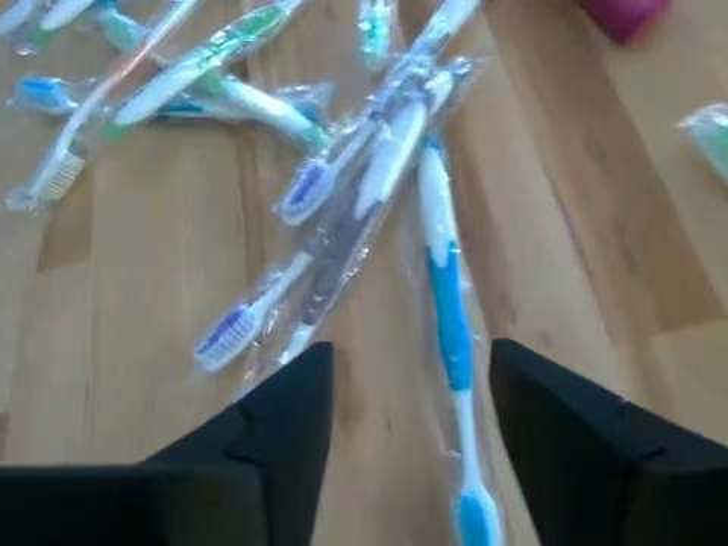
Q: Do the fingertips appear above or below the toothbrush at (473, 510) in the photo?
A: The fingertips appear above the toothbrush at (473, 510) in the photo.
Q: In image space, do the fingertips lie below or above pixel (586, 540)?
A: In the shot, the fingertips are above pixel (586, 540).
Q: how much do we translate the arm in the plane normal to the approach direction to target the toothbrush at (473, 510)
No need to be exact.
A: Slide 1 inch right and 3 inches down.
